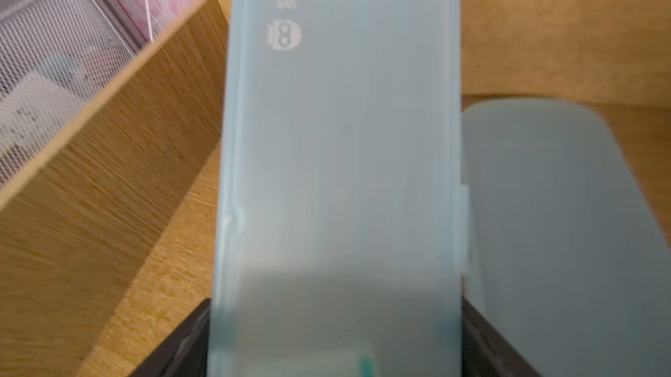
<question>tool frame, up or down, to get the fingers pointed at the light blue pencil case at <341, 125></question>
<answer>up</answer>
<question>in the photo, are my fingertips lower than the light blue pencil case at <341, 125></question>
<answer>yes</answer>
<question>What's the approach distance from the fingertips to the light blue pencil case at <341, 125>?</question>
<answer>0.8 cm</answer>
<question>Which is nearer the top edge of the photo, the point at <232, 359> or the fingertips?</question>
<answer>the fingertips</answer>
